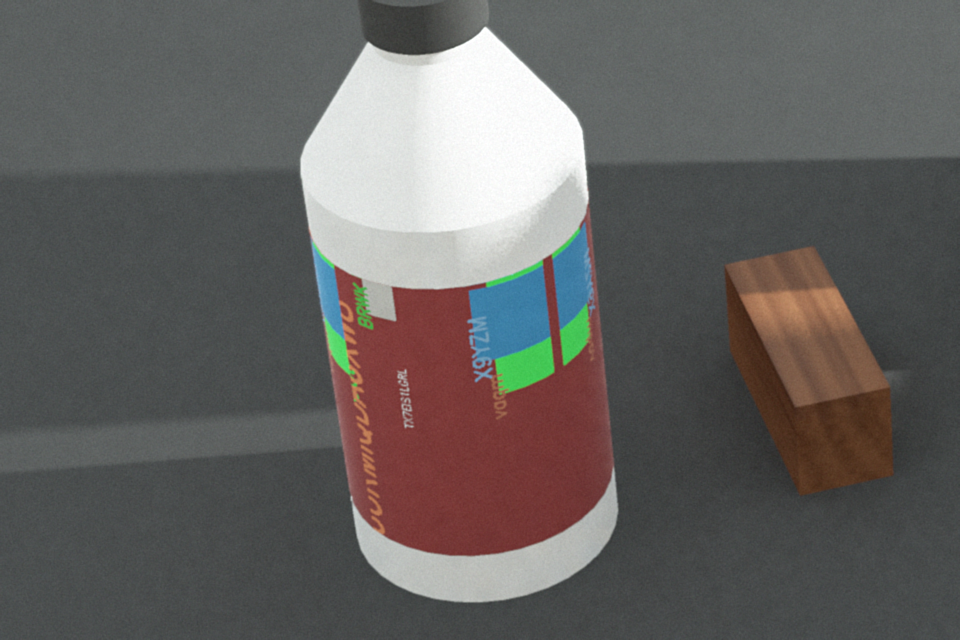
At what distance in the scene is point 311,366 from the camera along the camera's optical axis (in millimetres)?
940

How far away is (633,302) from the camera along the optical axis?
950 mm

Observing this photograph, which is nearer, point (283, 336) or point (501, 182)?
point (501, 182)

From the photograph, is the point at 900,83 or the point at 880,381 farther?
the point at 900,83

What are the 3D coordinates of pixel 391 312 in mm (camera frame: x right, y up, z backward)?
(-21, 2, -804)

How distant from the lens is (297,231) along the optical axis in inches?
39.16

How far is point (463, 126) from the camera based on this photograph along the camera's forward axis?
787mm

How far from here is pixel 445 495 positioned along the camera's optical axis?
0.83 meters

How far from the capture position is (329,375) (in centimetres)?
93.6

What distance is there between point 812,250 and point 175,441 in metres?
0.18

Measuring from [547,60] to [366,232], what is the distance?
27.5cm

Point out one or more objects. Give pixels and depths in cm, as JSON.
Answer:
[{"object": "bottle", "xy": [460, 309], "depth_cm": 80.0}]

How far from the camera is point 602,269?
0.96 meters

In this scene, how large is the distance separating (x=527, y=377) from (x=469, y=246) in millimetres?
43

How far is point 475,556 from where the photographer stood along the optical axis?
0.84 m

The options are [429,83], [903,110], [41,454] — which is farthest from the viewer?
[903,110]

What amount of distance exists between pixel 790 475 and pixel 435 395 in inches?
4.49

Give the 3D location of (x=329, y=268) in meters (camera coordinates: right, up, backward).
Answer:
(-0.036, 0.012, -0.812)
